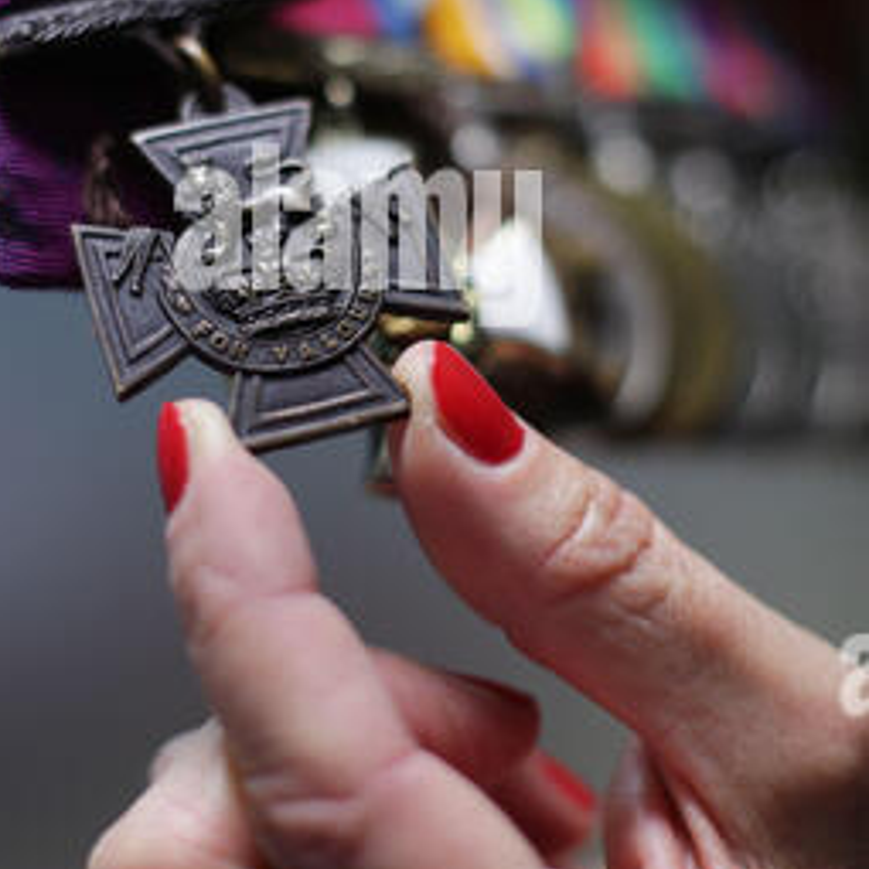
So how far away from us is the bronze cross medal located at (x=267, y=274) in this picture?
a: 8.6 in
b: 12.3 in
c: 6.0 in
a
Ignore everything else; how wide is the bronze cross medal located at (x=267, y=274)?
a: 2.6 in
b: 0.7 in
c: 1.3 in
c
